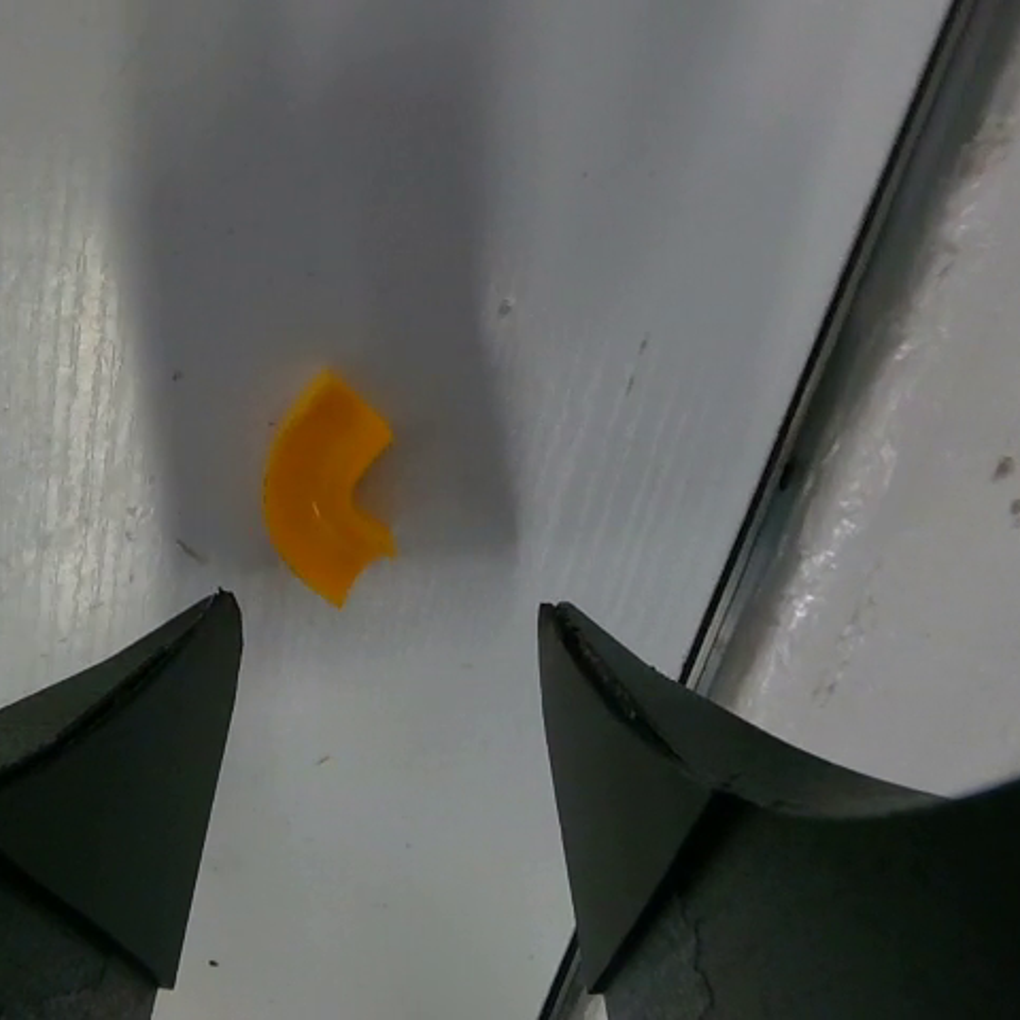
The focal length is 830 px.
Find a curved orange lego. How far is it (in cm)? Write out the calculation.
Position in the image: (326, 485)
Endpoints: (276, 432), (395, 551)
Apparent size = √((395 - 276)² + (551 - 432)²) = 168 px
Actual size ≈ 3.3 cm
Distance from the camera = focal length × actual size / apparent size = 830 × 3.3 / 168 = 16.3 cm
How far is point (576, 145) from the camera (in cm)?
13.6
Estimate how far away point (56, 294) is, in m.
0.135
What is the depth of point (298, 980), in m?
0.217
